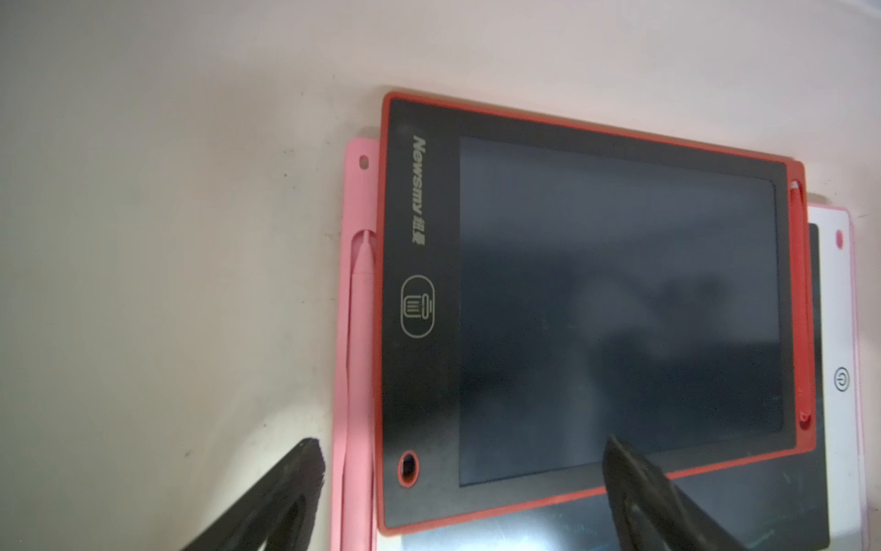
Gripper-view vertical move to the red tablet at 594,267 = up
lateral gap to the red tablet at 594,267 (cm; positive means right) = 6.0
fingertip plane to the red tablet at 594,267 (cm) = 5.6
